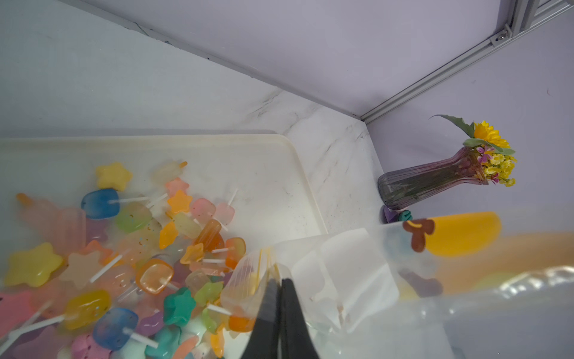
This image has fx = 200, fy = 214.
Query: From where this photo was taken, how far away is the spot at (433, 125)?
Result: The depth is 61.3 cm.
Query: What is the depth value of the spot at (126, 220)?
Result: The depth is 15.6 cm.
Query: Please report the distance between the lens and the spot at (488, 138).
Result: About 41.3 cm.
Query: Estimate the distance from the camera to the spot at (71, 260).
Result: Depth: 13.2 cm.
